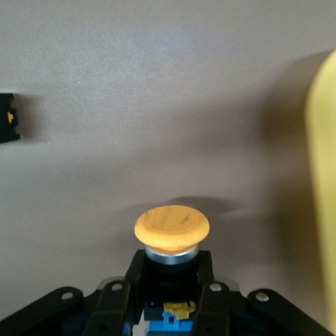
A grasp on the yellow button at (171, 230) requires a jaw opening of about 3.8 centimeters.
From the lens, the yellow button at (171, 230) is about 13.6 centimeters away.
